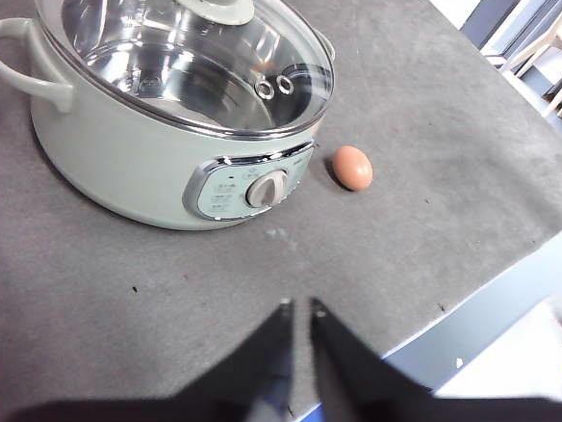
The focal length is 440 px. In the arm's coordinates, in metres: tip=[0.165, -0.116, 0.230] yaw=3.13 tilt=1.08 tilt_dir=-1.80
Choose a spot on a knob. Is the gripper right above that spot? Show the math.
Knob: pixel (267, 192)
Going straight down, the gripper lands: below the picture
Offset right in the picture ≈ 0.025 m
Offset up in the picture ≈ 0.182 m
Picture right, in the arm's axes = (cos(yaw), sin(yaw)) = (cos(3.13), sin(3.13)) = (-1.000, 0.012)
Picture up, in the arm's axes = (-sin(yaw), cos(yaw)) = (-0.012, -1.000)
Move = offset right × picture right + offset up × picture up = 0.025 × (-1.000, 0.012) + 0.182 × (-0.012, -1.000) = (-0.027, -0.182) m
Target = tip + move = (0.165, -0.116) + (-0.027, -0.182) = (0.138, -0.298) m
Length of the move = √((-0.027)² + (-0.182)²) = 0.184 m
Lined up (within 0.02 m)? 0.184 ≥ 0.02, so no
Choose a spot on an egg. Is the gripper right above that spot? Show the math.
Egg: pixel (351, 167)
Going straight down, the gripper lands: below the picture
Offset right in the picture ≈ 0.142 m
Offset up in the picture ≈ 0.317 m
Picture right, in the arm's axes = (cos(yaw), sin(yaw)) = (cos(3.13), sin(3.13)) = (-1.000, 0.012)
Picture up, in the arm's axes = (-sin(yaw), cos(yaw)) = (-0.012, -1.000)
Move = offset right × picture right + offset up × picture up = 0.142 × (-1.000, 0.012) + 0.317 × (-0.012, -1.000) = (-0.146, -0.315) m
Target = tip + move = (0.165, -0.116) + (-0.146, -0.315) = (0.019, -0.431) m
Length of the move = √((-0.146)² + (-0.315)²) = 0.347 m
Lined up (within 0.02 m)? 0.347 ≥ 0.02, so no
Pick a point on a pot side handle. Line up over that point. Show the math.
Pot side handle: pixel (18, 28)
Going straight down, the gripper lands: below the picture
Offset right in the picture ≈ -0.171 m
Offset up in the picture ≈ 0.234 m
Picture right, in the arm's axes = (cos(yaw), sin(yaw)) = (cos(3.13), sin(3.13)) = (-1.000, 0.012)
Picture up, in the arm's axes = (-sin(yaw), cos(yaw)) = (-0.012, -1.000)
Move = offset right × picture right + offset up × picture up = -0.171 × (-1.000, 0.012) + 0.234 × (-0.012, -1.000) = (0.168, -0.236) m
Target = tip + move = (0.165, -0.116) + (0.168, -0.236) = (0.333, -0.352) m
Length of the move = √(0.168² + (-0.236)²) = 0.290 m
Lined up to begin with (within 0.02 m)? 0.290 ≥ 0.02, so no
